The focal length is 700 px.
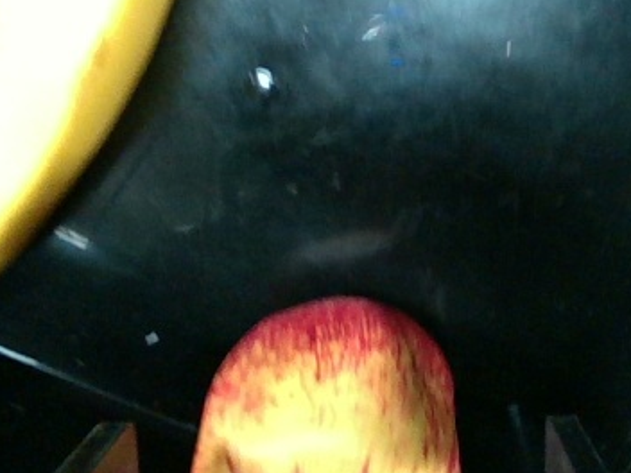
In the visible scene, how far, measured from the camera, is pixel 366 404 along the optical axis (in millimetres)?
155

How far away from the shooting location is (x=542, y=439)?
0.216m

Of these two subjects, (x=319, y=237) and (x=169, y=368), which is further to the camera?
(x=169, y=368)

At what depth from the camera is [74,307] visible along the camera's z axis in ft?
0.719

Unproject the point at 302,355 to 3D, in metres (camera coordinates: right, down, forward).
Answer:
(-0.003, 0.028, 0.171)

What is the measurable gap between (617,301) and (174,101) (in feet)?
0.456

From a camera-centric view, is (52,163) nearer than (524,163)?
Yes

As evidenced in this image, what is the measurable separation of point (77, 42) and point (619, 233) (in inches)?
5.86

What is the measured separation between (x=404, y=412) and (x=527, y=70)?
0.307 feet

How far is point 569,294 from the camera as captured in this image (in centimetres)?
19.9

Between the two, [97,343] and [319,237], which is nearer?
[319,237]

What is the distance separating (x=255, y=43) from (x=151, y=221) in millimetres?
60

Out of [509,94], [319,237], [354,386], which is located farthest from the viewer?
[319,237]

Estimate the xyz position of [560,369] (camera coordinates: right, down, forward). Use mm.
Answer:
(74, 40, 208)

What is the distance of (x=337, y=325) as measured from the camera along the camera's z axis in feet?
0.583

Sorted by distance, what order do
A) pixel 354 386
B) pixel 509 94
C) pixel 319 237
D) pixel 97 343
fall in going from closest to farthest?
pixel 354 386
pixel 509 94
pixel 319 237
pixel 97 343

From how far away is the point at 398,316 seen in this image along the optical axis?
7.38 inches

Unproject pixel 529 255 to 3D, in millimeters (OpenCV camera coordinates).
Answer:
(62, 5, 197)

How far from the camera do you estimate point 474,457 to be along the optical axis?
222mm

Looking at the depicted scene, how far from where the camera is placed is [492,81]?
0.593 ft

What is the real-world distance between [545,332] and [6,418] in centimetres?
15.6

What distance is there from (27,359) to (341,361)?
11.3cm

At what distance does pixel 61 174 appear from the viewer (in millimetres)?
173
